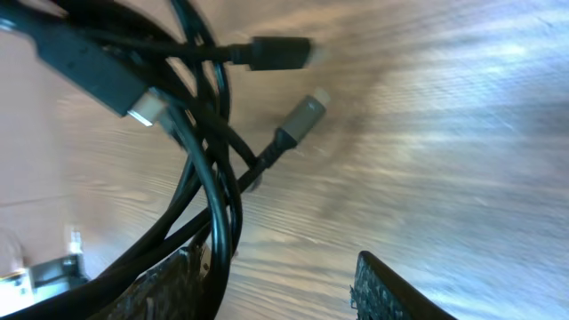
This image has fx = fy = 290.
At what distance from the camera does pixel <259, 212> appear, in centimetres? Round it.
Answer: 25 centimetres from the camera.
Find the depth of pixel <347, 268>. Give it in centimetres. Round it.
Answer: Pixel <347, 268> sits about 20 centimetres away.
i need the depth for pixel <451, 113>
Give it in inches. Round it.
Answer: 6 inches from the camera.
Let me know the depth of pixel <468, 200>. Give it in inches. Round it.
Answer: It's about 6 inches away.
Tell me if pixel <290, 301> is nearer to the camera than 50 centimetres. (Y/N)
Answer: Y
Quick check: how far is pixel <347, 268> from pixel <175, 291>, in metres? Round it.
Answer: About 0.15 metres apart.
